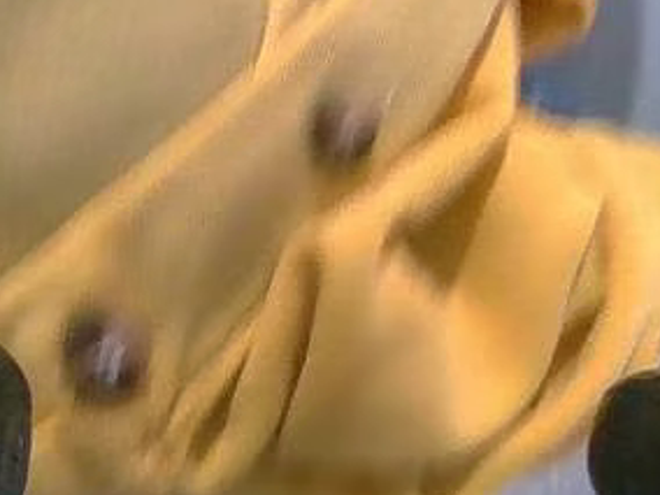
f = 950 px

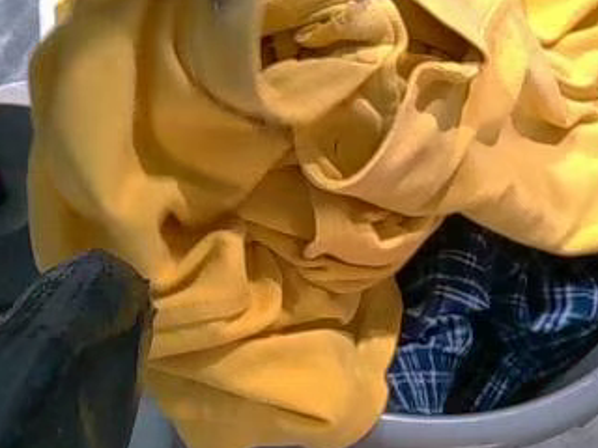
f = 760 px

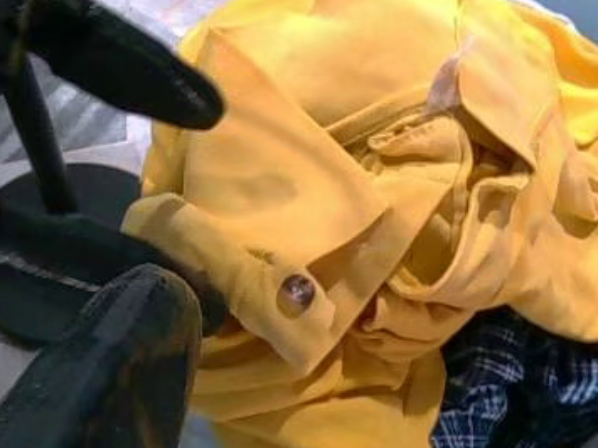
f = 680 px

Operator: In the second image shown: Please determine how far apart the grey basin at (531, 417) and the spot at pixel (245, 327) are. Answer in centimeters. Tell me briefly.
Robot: Just about 14.2cm.
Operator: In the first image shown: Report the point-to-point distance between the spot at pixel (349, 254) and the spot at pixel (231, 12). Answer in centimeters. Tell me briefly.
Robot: ~3.4cm
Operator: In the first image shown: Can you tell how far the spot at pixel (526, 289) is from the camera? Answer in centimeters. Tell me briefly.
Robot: 14.5cm or so.
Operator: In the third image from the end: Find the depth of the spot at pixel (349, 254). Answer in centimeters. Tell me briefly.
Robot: 12.6cm, roughly.
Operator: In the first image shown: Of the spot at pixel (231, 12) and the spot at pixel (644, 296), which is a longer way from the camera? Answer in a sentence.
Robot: The spot at pixel (644, 296) is deeper.
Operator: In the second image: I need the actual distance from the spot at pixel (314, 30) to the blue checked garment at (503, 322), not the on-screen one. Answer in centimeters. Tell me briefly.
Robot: About 16.7cm apart.
